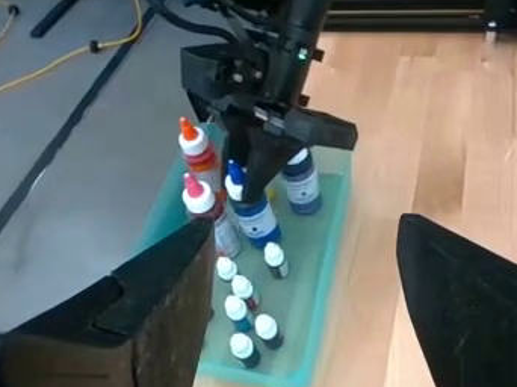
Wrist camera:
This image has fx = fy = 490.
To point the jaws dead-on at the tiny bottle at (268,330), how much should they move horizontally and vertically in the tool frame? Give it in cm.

Move 1.0 cm left and 22.8 cm down.

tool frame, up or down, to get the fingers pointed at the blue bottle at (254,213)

It's down.

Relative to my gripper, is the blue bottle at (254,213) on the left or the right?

For the blue bottle at (254,213), it's left.

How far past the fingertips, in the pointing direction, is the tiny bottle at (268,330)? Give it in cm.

About 24.0 cm along the axis.

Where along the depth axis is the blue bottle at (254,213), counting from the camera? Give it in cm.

It's 46.3 cm away.

